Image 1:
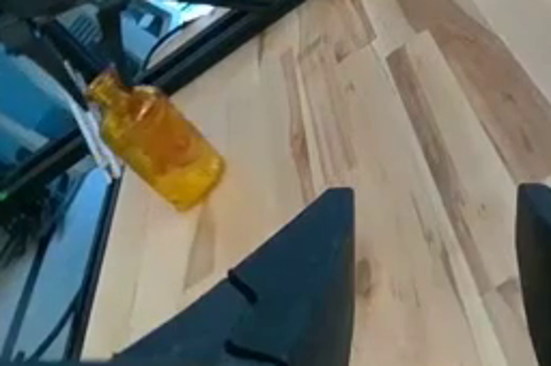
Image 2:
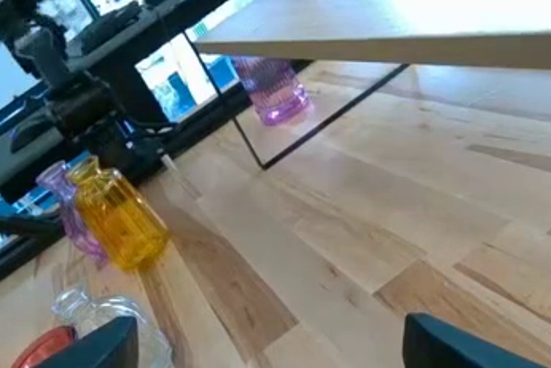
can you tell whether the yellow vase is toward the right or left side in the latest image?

Left.

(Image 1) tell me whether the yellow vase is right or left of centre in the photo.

Left.

